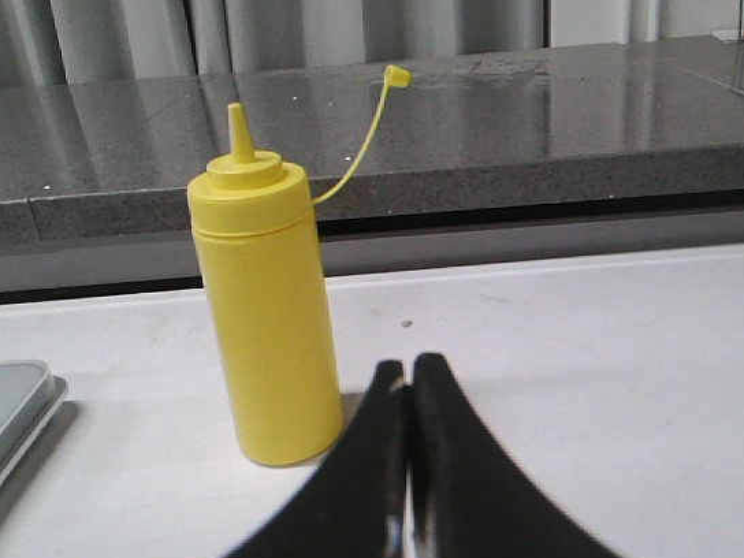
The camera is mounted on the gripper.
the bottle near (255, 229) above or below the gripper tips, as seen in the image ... above
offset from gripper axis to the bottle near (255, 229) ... 3.1 inches to the left, then 1.8 inches down
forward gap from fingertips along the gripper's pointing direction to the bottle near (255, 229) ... 8.1 inches
